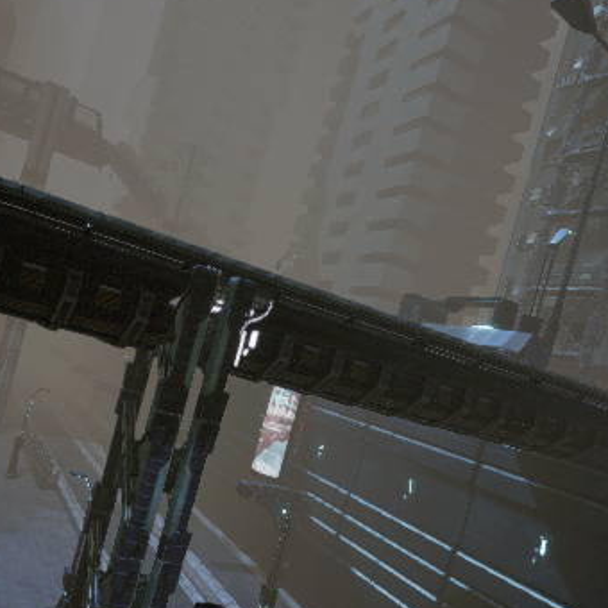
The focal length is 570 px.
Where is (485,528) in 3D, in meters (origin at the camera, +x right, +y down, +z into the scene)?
(6.04, 7.76, 20.24)

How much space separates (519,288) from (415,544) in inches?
885

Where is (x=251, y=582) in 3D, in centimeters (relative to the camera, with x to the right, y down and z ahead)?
(-264, 1373, 2694)

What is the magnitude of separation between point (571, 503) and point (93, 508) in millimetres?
13985

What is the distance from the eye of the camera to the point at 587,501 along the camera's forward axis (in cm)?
1789

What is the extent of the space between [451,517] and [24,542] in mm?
17943

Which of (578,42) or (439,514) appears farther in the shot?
(578,42)

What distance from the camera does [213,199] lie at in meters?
75.7

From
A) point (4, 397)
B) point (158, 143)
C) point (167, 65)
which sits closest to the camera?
point (4, 397)

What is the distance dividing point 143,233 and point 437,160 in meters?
48.2

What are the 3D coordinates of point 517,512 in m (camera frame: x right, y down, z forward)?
(6.81, 6.90, 19.57)

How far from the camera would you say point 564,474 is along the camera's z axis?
18.6 metres

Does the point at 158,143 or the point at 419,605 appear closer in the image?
the point at 419,605

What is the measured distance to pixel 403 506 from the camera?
23.3 meters

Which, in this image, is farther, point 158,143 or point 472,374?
point 158,143

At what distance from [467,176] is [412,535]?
1651 inches

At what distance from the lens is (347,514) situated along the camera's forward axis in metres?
25.6

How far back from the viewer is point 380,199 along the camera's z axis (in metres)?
54.7

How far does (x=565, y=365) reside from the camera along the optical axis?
35.8 metres

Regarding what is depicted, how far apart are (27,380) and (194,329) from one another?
72627mm

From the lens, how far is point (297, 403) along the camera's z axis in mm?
30788

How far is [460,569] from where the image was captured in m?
20.2

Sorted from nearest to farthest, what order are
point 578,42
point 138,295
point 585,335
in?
point 138,295 < point 585,335 < point 578,42
